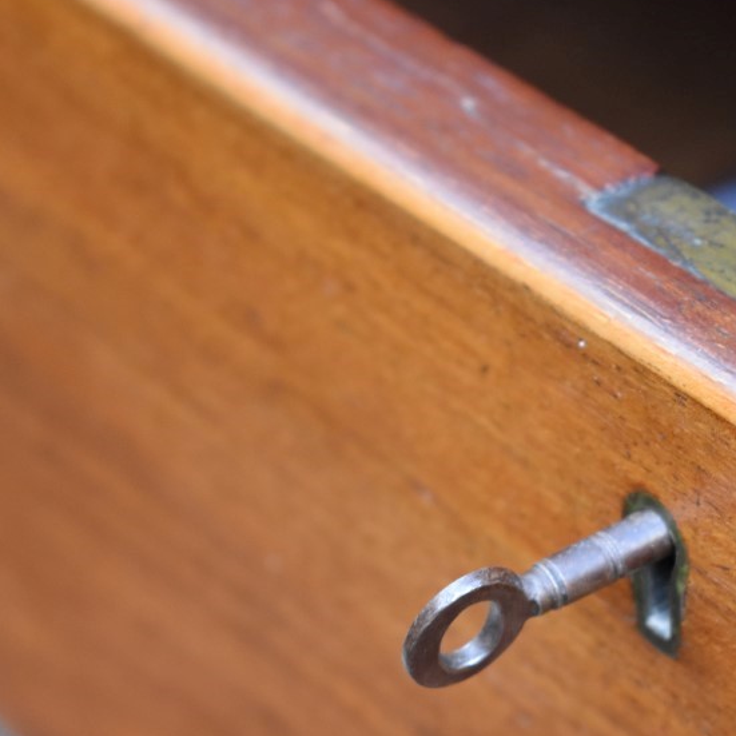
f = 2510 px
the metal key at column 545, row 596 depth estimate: 289 millimeters
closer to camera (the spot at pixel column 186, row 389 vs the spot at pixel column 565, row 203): the spot at pixel column 565, row 203
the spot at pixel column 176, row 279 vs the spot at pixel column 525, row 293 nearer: the spot at pixel column 525, row 293
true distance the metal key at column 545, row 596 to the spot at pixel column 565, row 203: 56 millimeters
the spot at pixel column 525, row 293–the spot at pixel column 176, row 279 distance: 90 millimeters
